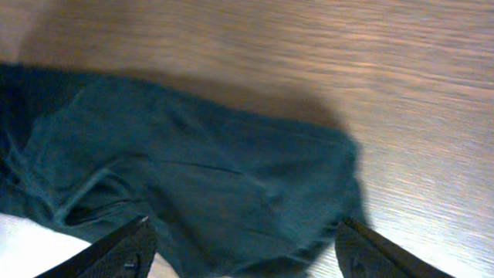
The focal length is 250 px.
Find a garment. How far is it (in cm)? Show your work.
Location: (133, 150)
Opposite edges: (158, 238), (193, 96)
Size in pixels = sqrt((193 - 158)**2 + (238 - 96)**2) = 146 px
True size ~ 11.6 cm
Depth = focal length * true size / size in pixels = 250 * 11.6 / 146 = 19.9 cm
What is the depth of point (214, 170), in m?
0.185
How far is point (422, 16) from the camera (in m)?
0.153
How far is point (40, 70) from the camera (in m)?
0.228
